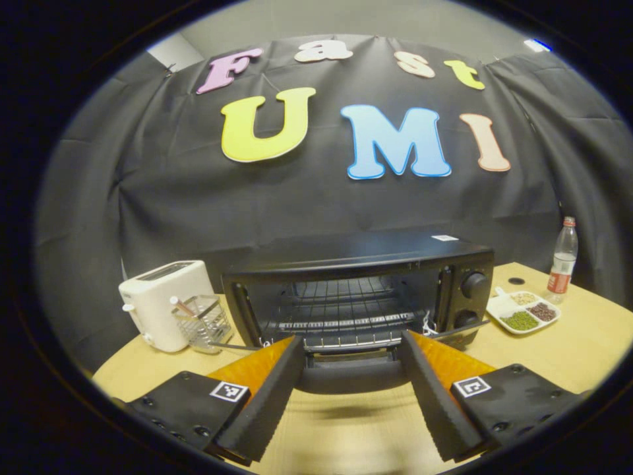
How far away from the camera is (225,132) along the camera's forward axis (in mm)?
629

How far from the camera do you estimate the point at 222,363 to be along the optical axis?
0.311 m

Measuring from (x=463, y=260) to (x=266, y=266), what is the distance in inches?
9.55

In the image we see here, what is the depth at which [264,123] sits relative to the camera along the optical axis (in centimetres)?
62.7

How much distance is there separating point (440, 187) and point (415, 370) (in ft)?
2.203

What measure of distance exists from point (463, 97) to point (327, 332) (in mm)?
1109

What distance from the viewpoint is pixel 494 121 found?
0.542 metres

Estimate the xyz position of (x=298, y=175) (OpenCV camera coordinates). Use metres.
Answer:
(-0.060, -0.216, 0.628)

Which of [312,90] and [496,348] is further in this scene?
[312,90]

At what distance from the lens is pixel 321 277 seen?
0.227 m

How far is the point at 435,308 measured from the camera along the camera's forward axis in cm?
23.9

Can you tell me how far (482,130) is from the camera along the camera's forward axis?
1.815 ft

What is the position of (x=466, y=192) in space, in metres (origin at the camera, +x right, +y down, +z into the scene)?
(0.509, -0.180, 0.578)

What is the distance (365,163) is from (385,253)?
0.463 metres

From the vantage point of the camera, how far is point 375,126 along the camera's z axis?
60.4 centimetres

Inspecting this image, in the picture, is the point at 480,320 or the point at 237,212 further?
the point at 237,212
